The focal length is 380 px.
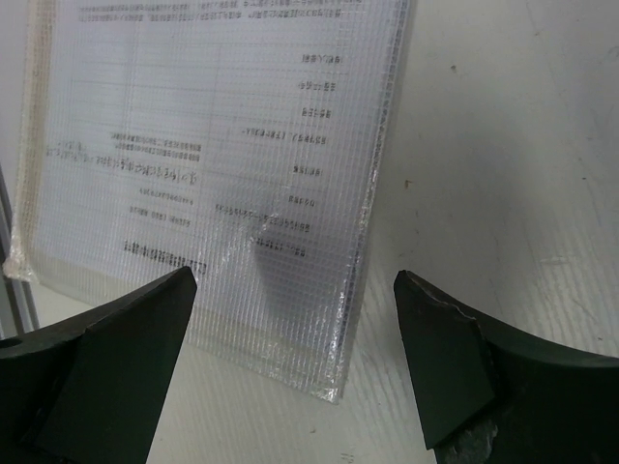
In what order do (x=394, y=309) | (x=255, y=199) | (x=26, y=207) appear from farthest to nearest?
(x=26, y=207), (x=255, y=199), (x=394, y=309)

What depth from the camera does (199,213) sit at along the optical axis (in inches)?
7.64

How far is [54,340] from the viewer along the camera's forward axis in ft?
0.251

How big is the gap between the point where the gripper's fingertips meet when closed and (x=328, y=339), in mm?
38

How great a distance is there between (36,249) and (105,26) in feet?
0.496

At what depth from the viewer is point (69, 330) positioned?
8.5cm

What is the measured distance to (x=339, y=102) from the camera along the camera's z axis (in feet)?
0.525

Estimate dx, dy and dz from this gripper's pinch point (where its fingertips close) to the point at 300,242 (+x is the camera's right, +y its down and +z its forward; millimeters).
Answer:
(2, -15, 22)

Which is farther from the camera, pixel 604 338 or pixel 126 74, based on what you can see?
pixel 126 74

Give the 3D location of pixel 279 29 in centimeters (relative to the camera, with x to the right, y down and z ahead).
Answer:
(-1.4, -9.4, 16.9)

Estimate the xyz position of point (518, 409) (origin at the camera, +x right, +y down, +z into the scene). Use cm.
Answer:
(3.7, 3.1, 6.7)

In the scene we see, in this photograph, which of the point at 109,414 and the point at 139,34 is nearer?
the point at 109,414

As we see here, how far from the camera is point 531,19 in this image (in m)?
0.130

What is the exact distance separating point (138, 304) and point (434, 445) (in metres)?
0.093

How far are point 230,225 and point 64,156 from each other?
132 mm

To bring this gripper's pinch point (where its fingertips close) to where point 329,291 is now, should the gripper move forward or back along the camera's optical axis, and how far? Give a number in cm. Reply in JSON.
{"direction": "forward", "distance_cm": 1.8}

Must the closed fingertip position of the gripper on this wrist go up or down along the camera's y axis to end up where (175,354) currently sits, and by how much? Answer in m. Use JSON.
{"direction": "down", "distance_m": 0.025}

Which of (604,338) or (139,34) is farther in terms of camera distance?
(139,34)

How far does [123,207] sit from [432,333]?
0.602 ft

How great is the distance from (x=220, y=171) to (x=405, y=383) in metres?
0.129

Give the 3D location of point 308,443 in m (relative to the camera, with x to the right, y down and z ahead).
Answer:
(-0.001, 0.097, 0.178)

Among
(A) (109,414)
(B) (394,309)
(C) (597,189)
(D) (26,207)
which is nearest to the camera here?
(A) (109,414)

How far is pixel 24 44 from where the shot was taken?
0.796 feet

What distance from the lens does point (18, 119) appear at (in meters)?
0.251

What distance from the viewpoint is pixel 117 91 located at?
0.695ft

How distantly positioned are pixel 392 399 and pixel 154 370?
0.322 ft

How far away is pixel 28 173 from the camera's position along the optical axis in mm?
251
